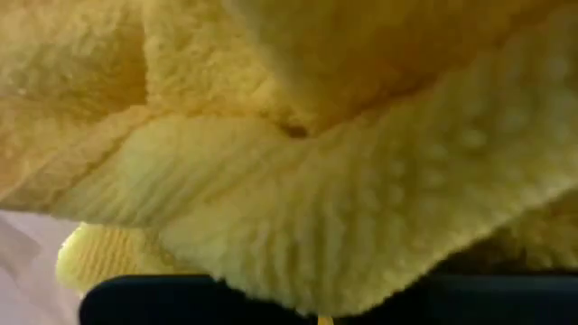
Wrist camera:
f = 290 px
Depth-wise, of the spot at pixel (484, 293) and the spot at pixel (11, 230), the nearer is the spot at pixel (484, 293).
The distance from the camera to the spot at pixel (26, 284) is 17 centimeters.
Between the spot at pixel (26, 284) and the spot at pixel (48, 307), the distance is 2 centimeters.
Along the camera's viewing axis, the spot at pixel (48, 307) is 17 centimeters out.
The depth of the spot at pixel (7, 295) is 17 centimeters.
